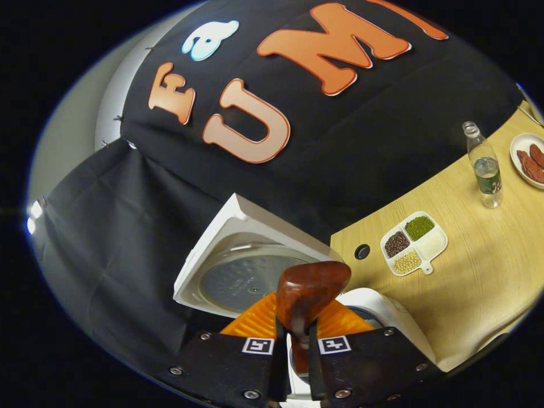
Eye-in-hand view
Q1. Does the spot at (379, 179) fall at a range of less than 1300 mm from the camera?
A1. Yes

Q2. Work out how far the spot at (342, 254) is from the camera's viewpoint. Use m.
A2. Looking through the camera, the spot at (342, 254) is about 0.572 m away.

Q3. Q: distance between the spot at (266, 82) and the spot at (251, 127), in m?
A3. From the spot at (266, 82) to the spot at (251, 127) it is 0.178 m.

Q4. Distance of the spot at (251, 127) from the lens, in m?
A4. Relative to the camera, the spot at (251, 127) sits at a depth of 0.543 m.

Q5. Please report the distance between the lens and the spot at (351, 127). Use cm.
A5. The range from the camera to the spot at (351, 127) is 44.0 cm.

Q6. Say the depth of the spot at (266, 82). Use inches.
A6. The distance between the lens and the spot at (266, 82) is 16.3 in.

